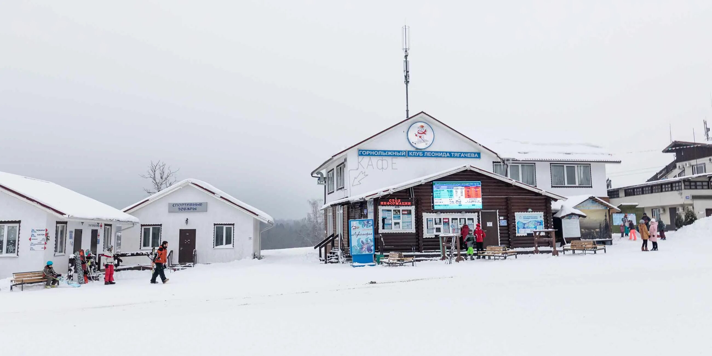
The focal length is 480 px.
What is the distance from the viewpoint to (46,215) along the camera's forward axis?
1736 cm

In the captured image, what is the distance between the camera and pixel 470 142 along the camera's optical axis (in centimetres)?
2856

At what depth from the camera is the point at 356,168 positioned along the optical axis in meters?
26.9

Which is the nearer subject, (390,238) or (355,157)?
(390,238)

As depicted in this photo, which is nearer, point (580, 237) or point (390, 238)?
point (390, 238)

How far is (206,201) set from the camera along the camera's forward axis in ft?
85.5

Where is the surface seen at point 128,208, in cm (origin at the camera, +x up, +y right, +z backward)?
(-160, -1208, -2555)

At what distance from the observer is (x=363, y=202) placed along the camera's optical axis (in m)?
23.8

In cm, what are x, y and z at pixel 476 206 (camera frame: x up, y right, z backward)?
(-138, 583, -2328)

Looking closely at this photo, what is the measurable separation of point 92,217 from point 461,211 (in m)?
16.1

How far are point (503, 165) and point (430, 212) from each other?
31.5 ft

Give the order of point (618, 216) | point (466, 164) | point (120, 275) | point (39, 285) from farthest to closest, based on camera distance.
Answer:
point (618, 216), point (466, 164), point (120, 275), point (39, 285)

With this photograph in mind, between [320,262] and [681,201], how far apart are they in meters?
30.5

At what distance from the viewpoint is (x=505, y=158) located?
2970 centimetres

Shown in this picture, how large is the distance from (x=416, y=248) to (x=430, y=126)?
27.9 feet

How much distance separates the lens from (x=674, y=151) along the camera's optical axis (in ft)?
167

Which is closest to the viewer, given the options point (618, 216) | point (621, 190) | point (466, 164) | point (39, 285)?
point (39, 285)

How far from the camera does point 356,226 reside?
827 inches

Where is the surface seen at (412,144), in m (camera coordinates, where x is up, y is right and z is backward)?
(1.91, 3.24, -27.61)

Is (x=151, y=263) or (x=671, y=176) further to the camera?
(x=671, y=176)

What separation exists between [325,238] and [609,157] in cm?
1953

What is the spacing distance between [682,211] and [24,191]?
142 ft

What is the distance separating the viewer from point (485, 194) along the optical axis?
2364cm
